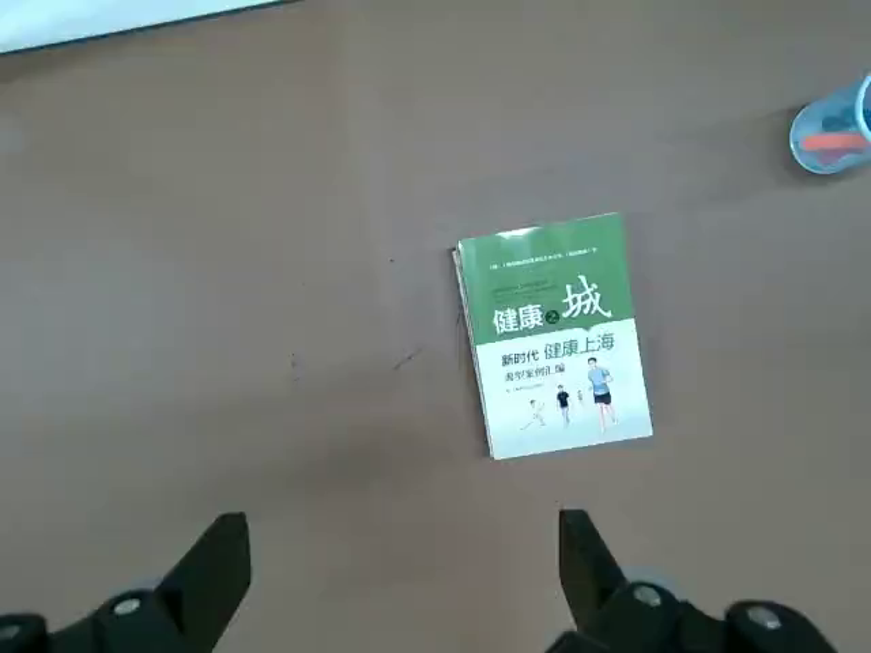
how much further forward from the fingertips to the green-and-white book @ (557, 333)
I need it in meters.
0.408 meters
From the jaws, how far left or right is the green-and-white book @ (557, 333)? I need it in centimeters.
13.5 centimeters right
